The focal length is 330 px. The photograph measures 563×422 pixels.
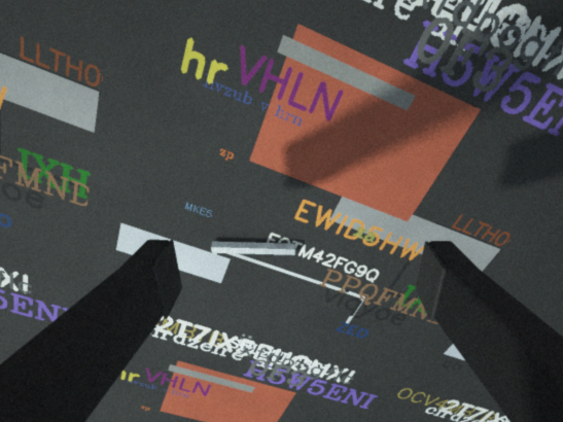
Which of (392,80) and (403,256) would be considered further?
(403,256)

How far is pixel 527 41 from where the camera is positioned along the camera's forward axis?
0.143 m

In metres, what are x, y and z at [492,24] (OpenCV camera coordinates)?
(0.090, -0.079, 0.141)

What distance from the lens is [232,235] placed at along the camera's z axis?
7.61 inches

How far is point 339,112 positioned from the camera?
6.30 inches

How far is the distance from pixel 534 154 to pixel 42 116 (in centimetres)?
24.5

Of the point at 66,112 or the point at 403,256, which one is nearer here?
the point at 66,112

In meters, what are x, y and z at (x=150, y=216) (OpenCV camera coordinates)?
(-0.074, 0.003, 0.190)

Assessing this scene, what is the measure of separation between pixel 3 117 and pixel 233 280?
144 mm

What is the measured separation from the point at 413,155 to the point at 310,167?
0.052m

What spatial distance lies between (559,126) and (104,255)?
25.5cm

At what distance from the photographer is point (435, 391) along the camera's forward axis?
0.249 meters

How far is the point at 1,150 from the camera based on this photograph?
176 millimetres

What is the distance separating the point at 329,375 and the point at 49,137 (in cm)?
23.3

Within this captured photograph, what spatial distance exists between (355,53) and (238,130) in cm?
6.4

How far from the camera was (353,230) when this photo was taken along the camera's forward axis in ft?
0.618

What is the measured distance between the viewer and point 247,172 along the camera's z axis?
176mm

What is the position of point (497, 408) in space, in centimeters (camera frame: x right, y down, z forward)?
(17.2, 15.7, 25.5)

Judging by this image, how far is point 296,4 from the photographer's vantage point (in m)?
0.141

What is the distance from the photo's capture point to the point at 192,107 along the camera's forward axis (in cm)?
16.2
